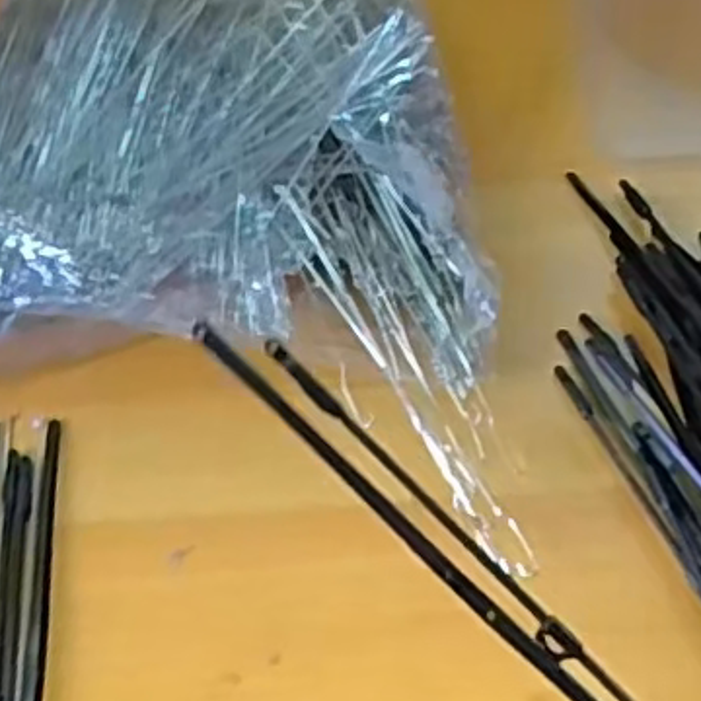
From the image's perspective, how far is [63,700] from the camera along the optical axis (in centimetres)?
34.6

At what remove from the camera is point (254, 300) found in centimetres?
38.0

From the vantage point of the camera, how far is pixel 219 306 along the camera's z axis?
0.381 meters

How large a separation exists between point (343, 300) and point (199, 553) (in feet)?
0.329

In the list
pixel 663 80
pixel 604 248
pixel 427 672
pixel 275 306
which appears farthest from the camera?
pixel 663 80

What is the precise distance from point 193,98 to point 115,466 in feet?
0.481

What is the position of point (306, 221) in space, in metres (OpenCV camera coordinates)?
(-0.016, -0.048, 0.398)

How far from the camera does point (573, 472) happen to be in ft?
1.234

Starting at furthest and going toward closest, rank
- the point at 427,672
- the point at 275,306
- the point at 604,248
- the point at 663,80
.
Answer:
the point at 663,80
the point at 604,248
the point at 275,306
the point at 427,672

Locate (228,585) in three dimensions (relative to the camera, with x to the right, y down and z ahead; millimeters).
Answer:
(-40, 78, 364)

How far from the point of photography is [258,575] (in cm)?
36.5

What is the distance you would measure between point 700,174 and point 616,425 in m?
0.127

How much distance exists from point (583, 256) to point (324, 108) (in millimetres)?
117

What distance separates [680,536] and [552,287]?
11.0 cm

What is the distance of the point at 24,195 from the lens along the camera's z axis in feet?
1.308

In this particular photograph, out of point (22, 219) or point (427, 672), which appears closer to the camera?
point (427, 672)

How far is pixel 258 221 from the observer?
0.392 meters

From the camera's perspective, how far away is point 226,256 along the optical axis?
1.274 feet

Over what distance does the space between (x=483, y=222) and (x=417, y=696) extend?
19.2 cm

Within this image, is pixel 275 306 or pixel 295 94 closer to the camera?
pixel 275 306

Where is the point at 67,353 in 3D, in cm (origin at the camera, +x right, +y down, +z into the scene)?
(-10.7, 0.1, 41.3)

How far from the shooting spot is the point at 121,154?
1.336ft

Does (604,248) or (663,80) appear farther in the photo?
(663,80)
